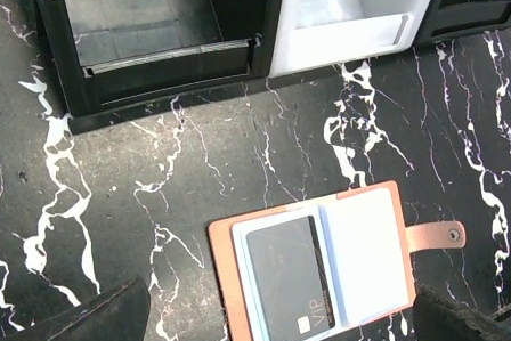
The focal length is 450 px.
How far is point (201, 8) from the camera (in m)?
0.286
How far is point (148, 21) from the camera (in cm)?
27.3
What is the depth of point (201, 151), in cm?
29.2
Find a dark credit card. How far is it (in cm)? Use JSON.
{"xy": [285, 256], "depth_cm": 31.0}
